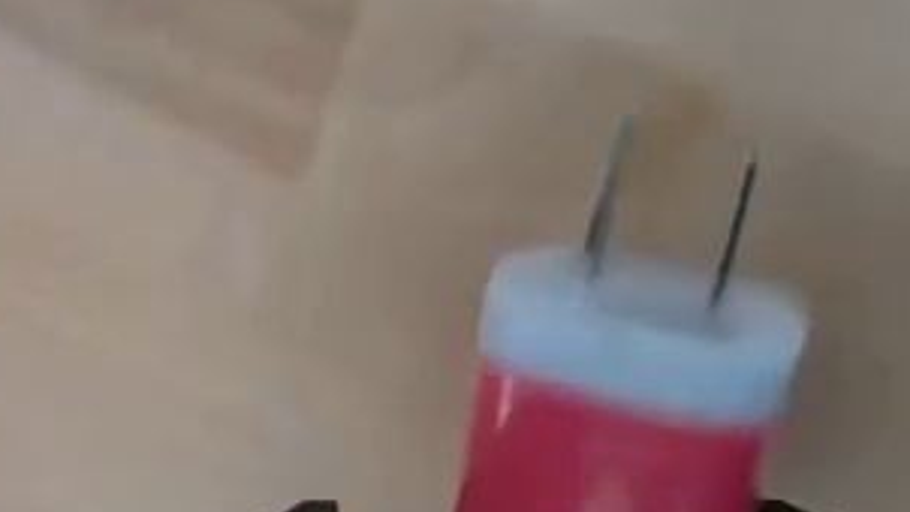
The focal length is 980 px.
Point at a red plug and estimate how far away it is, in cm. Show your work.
Position in the image: (625, 492)
Endpoints: (483, 357), (763, 442)
Size in pixels = sqrt((763 - 483)^2 + (442 - 357)^2) = 293 px
Actual size ≈ 2.8 cm
Depth = focal length * actual size / size in pixels = 980 * 2.8 / 293 = 9.4 cm
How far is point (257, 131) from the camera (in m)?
0.122
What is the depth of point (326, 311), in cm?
12.8
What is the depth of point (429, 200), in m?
0.120
